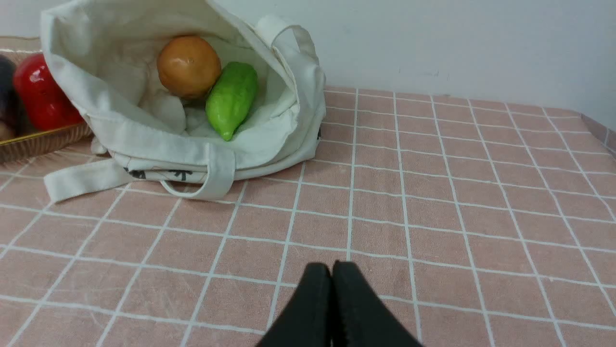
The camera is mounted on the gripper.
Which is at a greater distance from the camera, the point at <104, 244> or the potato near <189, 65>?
the potato near <189, 65>

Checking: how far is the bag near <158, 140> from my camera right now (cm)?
32.1 cm

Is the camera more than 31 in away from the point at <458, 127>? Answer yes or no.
no

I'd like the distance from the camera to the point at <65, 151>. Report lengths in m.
0.378 m

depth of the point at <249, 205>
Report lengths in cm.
34.0 cm

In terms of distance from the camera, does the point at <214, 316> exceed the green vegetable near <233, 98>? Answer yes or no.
no

